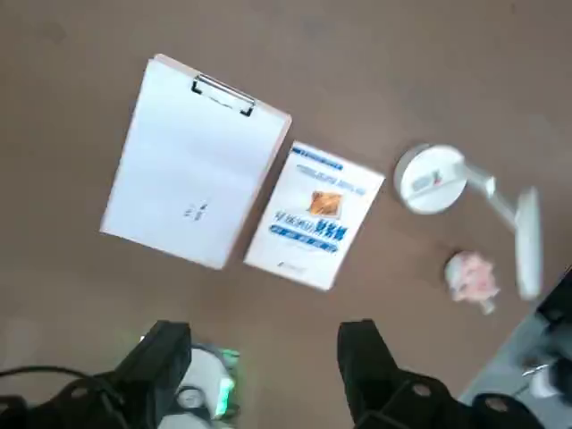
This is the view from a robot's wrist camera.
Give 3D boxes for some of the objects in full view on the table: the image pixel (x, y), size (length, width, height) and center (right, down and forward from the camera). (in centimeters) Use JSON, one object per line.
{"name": "white desk lamp", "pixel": [429, 179], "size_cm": [12.1, 11.5, 31.0], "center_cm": [25.7, -1.3, 47.3]}
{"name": "white blue book", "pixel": [320, 200], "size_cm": [24.8, 17.1, 1.7], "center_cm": [4.5, 1.2, 62.3]}

